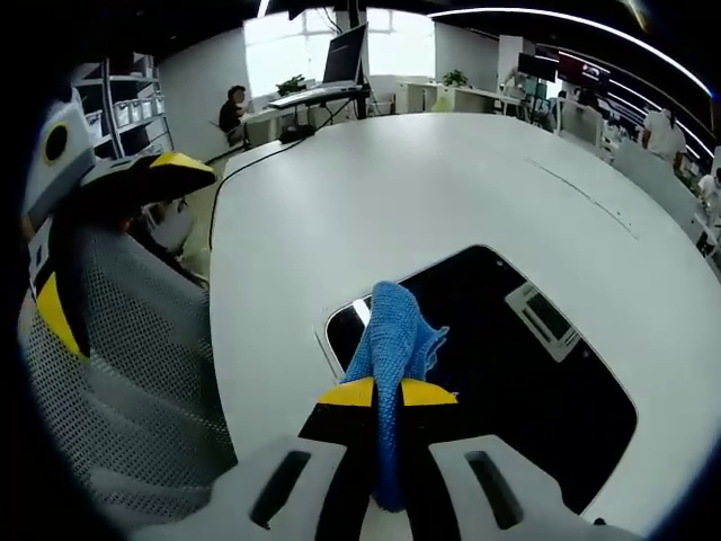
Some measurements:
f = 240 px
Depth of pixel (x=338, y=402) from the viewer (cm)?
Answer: Pixel (x=338, y=402) sits 7.7 cm from the camera.
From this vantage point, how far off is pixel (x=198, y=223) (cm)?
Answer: Measured from the camera, pixel (x=198, y=223) is 174.9 cm away.
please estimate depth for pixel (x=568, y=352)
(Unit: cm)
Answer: The camera is separated from pixel (x=568, y=352) by 11.9 cm.
